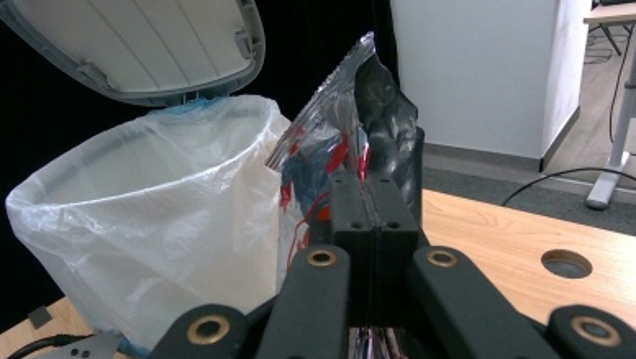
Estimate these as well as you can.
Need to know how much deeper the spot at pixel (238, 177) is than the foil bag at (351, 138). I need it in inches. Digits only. 3.4
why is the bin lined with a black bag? It isn't, the liner is whitish and translucent
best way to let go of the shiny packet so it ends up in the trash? Move it over the open bin, then release
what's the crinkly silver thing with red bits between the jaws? It's a foil packet, held upright by the gripper.
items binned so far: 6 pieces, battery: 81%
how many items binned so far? 6 pieces
